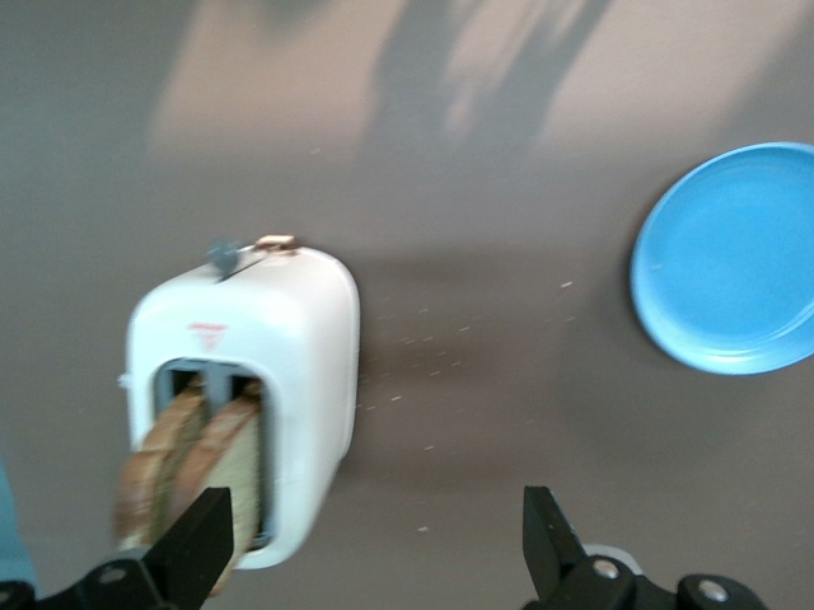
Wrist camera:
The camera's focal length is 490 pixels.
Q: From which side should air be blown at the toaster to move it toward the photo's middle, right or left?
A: left
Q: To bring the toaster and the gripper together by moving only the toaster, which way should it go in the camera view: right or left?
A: right
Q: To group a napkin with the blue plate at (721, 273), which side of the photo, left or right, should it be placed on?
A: right
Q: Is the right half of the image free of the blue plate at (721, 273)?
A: no
